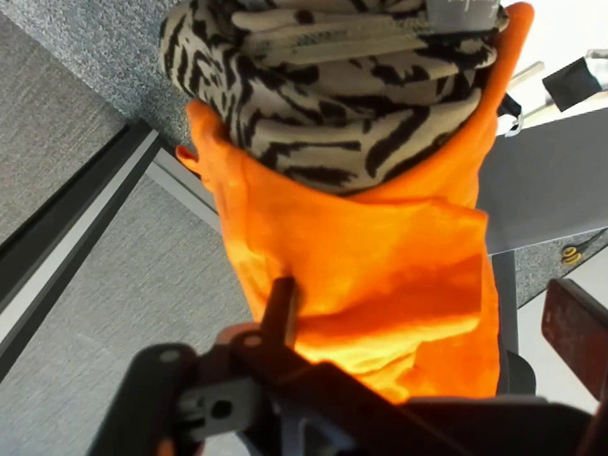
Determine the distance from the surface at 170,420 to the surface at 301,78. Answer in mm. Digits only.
109

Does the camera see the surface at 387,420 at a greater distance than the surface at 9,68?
no

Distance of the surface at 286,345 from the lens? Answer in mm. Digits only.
118

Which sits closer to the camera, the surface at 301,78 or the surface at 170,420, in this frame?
surface at 170,420

